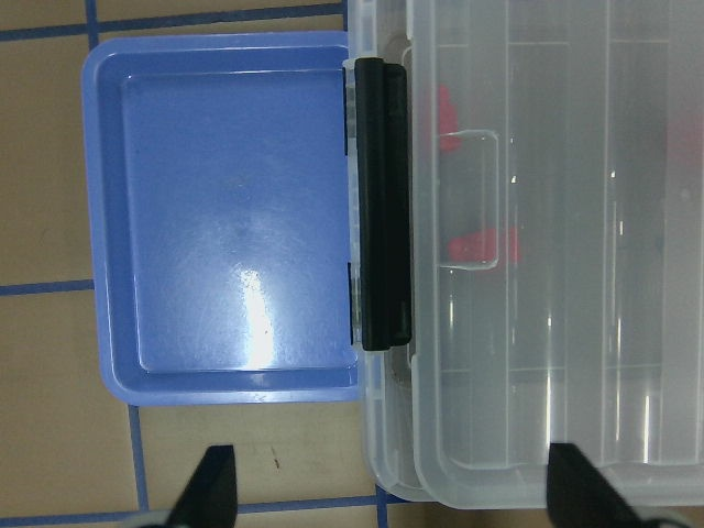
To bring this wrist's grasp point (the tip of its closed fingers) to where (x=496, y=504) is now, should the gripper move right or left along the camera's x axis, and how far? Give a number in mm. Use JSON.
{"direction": "right", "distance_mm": 77}

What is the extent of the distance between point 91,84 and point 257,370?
11.86 inches

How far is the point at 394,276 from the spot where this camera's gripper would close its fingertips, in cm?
16.6

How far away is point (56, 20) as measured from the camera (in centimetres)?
47.0

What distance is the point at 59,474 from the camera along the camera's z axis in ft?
1.662

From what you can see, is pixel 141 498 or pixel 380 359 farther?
pixel 141 498

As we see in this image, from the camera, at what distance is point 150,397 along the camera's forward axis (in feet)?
1.557

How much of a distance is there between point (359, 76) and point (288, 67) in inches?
7.41

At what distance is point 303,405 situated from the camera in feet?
1.634

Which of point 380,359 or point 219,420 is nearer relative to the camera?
point 380,359

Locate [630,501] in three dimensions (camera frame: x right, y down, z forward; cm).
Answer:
(17.5, 15.2, 32.4)

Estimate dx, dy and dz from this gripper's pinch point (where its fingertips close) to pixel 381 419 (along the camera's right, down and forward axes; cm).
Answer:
(0.4, 4.2, 16.5)

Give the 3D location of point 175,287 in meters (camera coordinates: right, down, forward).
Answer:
(-0.174, 0.023, 0.489)

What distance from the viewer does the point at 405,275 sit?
0.322m

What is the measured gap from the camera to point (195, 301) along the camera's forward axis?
49.0cm

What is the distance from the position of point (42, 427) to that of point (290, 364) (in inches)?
10.07

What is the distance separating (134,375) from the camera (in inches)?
19.08

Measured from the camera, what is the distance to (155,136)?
0.477 metres

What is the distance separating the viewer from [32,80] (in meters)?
0.474

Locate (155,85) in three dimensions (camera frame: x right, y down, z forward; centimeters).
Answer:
(-18.7, -16.6, 47.3)

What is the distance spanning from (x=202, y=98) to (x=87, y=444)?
0.358 meters

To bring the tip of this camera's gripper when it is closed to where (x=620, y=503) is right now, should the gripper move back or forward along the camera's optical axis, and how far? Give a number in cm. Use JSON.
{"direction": "back", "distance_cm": 4.9}

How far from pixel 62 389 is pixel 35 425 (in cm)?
4.6

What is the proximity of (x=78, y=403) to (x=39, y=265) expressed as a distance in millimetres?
140

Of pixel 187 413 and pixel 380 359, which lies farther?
pixel 187 413
